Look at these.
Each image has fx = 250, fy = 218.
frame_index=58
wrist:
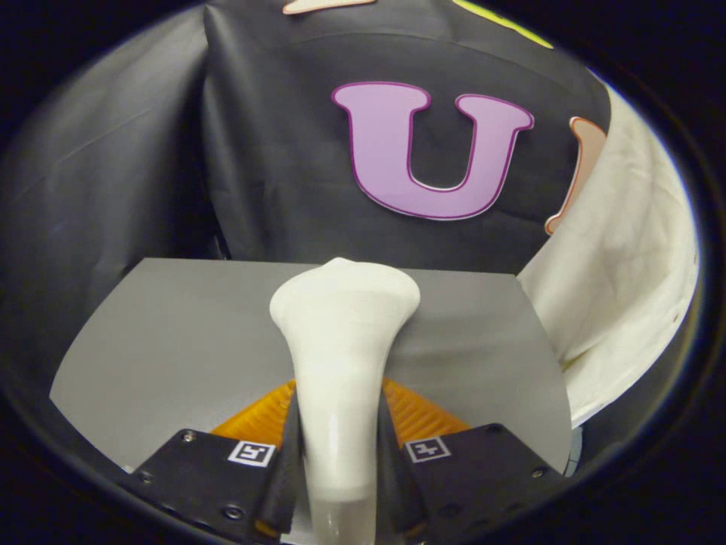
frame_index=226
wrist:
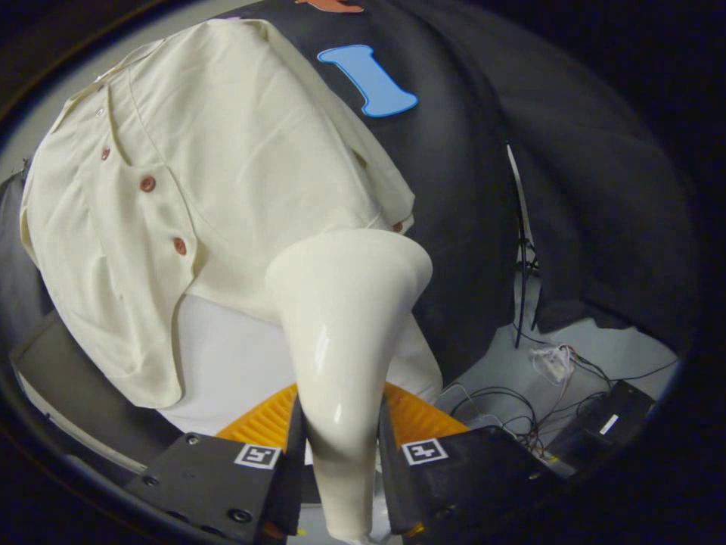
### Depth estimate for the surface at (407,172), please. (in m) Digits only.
0.509

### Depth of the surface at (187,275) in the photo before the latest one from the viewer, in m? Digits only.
0.268

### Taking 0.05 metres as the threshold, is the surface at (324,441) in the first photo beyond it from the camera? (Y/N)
Y

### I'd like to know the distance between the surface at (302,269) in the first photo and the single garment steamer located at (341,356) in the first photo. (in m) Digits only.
0.169

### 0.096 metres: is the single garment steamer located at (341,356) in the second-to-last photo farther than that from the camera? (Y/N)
Y

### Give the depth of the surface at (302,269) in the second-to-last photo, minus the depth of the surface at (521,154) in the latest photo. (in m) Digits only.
-0.232

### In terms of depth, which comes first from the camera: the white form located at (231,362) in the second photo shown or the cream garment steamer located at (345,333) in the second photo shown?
cream garment steamer

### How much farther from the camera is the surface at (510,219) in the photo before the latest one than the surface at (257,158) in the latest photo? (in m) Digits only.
0.290

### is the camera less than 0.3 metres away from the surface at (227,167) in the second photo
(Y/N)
Y

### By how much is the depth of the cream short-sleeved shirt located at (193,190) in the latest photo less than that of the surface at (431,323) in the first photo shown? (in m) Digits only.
0.078

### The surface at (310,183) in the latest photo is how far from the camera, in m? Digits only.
0.153

